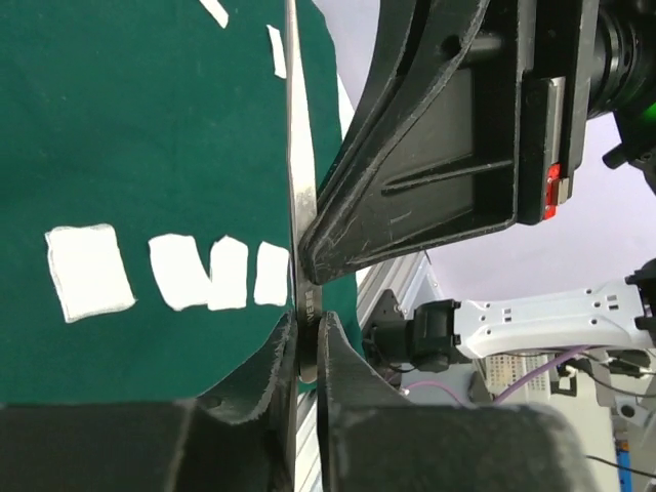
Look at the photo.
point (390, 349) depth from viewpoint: 57 centimeters.
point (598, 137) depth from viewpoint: 61 centimeters.
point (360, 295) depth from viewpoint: 61 centimeters.
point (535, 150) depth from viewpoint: 13 centimeters.
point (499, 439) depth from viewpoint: 3 centimeters.
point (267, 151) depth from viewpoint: 49 centimeters.
